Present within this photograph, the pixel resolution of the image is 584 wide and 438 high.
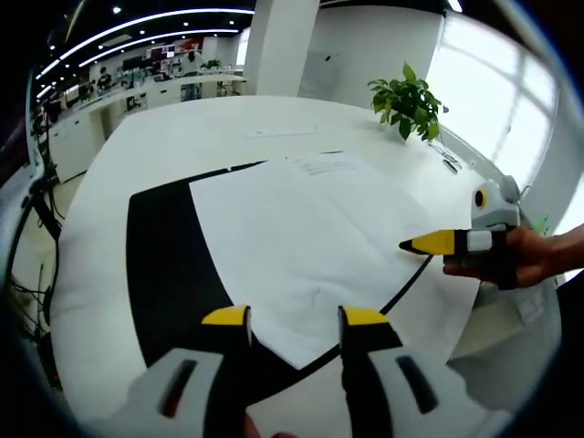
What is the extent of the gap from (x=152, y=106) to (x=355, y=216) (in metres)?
2.29

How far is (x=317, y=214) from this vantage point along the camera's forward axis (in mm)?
266

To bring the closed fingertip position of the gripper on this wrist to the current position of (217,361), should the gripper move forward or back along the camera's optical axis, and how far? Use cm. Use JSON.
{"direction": "back", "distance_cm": 6.4}

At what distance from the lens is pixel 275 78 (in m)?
2.25

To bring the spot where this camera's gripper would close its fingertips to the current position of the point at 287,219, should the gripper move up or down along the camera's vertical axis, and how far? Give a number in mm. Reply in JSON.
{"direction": "up", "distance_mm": 58}

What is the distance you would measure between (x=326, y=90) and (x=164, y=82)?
2.56 m

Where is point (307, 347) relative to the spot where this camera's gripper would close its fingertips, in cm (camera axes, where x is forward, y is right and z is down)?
(3.0, 0.8, 5.7)

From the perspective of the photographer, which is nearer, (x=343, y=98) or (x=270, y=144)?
(x=270, y=144)

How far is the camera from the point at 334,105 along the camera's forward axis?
3.440 ft

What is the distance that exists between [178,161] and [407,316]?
0.46m

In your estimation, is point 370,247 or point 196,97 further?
point 196,97

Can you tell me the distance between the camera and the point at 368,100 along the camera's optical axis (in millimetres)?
2262

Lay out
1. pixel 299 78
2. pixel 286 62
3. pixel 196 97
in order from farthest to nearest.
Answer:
1. pixel 196 97
2. pixel 299 78
3. pixel 286 62

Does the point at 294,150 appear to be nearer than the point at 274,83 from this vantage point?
Yes

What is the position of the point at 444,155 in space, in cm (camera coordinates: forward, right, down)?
(92.7, 99.3, -41.7)

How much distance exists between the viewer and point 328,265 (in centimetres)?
21.0

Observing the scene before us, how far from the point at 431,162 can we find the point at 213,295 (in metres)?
0.90

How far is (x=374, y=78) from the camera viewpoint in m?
2.00

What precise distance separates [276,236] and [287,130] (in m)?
0.40

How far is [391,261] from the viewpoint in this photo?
0.735 ft

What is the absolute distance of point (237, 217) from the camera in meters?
0.24

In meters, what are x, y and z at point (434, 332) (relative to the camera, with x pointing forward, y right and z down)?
(0.163, 0.179, 0.145)

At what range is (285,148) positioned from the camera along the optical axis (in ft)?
1.37

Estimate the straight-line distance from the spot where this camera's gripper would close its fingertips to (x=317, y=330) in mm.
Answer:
65

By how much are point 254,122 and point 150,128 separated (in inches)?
13.93

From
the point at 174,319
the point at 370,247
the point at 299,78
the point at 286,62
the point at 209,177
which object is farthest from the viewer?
the point at 299,78

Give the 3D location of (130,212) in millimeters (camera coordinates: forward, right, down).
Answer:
(213, -246, -10)
